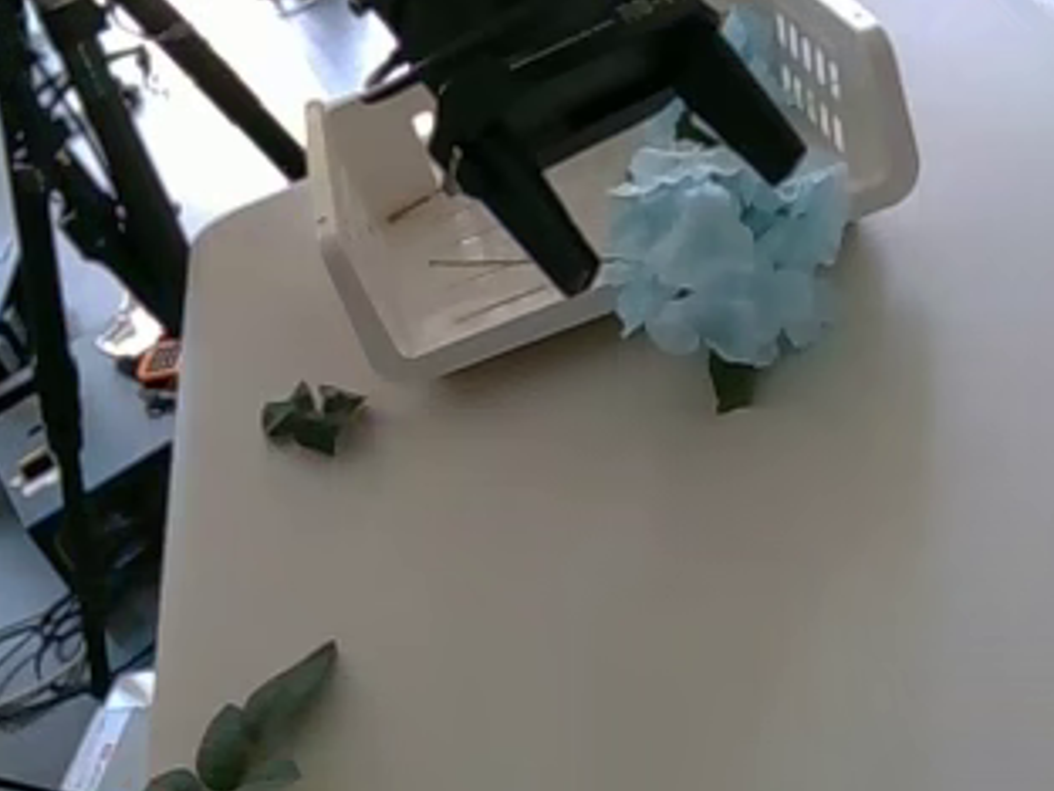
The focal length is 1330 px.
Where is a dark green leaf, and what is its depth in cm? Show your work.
Position in the image: (228, 752)
Endpoints: (204, 787), (245, 721)
Apparent size = √((245 - 204)² + (787 - 721)²) = 78 px
Physical size ≈ 3.7 cm
Depth = focal length × physical size / apparent size = 1330 × 3.7 / 78 = 63.1 cm
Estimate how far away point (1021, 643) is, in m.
0.570
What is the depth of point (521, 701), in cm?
63.7
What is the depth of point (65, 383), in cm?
153.9
